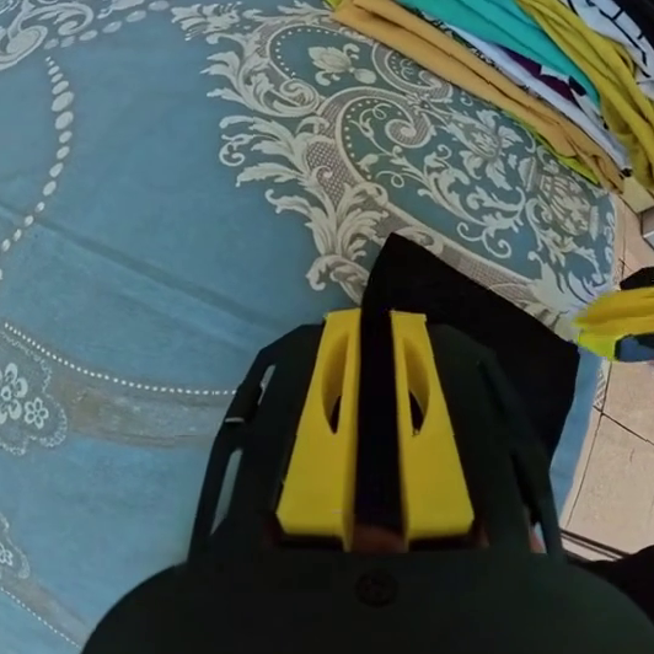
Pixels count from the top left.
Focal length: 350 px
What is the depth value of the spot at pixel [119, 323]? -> 19.3 cm.
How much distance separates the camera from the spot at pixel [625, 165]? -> 23.7 cm.
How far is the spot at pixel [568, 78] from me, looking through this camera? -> 21.3 cm.
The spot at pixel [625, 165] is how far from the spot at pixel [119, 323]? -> 44.9 cm.
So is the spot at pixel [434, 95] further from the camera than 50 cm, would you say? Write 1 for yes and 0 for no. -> 0
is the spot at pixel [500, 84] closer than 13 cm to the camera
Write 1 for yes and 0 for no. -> 0
